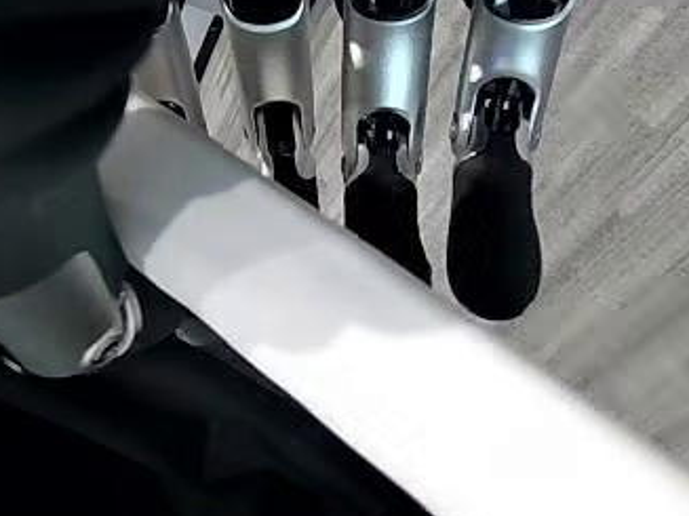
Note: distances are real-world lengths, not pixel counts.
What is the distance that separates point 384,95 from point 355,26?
0.015 m

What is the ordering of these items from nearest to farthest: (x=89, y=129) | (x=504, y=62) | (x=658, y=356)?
(x=89, y=129) < (x=504, y=62) < (x=658, y=356)

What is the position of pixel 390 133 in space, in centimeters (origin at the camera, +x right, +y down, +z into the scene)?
(1.0, -2.7, 14.6)

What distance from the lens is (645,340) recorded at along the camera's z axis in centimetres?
85.3

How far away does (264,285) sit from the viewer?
0.319ft

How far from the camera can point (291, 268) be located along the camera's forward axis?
0.097 metres

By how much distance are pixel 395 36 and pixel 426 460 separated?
3.31 inches

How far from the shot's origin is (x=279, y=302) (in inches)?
3.79

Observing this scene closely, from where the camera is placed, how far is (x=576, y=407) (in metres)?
0.085

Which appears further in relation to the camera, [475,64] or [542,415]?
[475,64]

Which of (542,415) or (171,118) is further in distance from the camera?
(171,118)

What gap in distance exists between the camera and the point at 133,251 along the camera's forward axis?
10.1 centimetres

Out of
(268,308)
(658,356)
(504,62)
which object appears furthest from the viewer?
(658,356)

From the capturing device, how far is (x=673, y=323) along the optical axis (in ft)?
2.715

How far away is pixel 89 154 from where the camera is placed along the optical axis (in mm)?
74

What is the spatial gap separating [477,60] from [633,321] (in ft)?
2.710

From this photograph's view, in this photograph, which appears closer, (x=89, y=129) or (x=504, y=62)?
(x=89, y=129)

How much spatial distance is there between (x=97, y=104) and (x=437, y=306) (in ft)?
0.168

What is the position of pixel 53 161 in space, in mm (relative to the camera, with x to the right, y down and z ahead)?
(-31, -10, 70)

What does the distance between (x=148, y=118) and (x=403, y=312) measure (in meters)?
0.052

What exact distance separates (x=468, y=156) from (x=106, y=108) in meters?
0.081

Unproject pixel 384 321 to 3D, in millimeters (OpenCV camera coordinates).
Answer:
(6, 9, 93)

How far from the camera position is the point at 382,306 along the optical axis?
0.094 m
